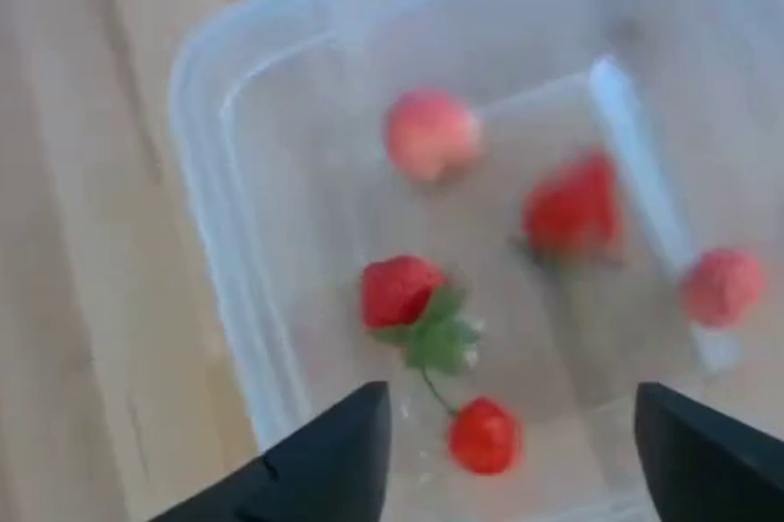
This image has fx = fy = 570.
- How wide is the pink berry at (x=431, y=120) from the gripper's point of view? Report lengths in m. Just the number.
= 0.031
- What is the distance between the camera and the pink berry at (x=431, y=120)? Report lengths in m. Just the number.
= 0.192
